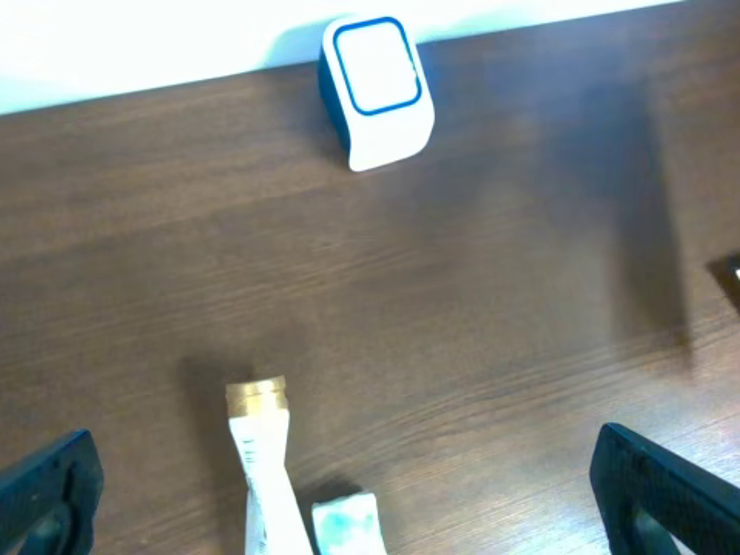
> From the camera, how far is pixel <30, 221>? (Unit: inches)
17.4 inches.
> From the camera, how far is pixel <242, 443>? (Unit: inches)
14.9 inches.
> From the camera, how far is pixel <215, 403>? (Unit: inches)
16.9 inches.
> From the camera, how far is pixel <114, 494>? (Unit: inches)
15.5 inches.
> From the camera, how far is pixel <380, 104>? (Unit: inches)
18.4 inches.
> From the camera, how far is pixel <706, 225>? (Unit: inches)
23.1 inches.
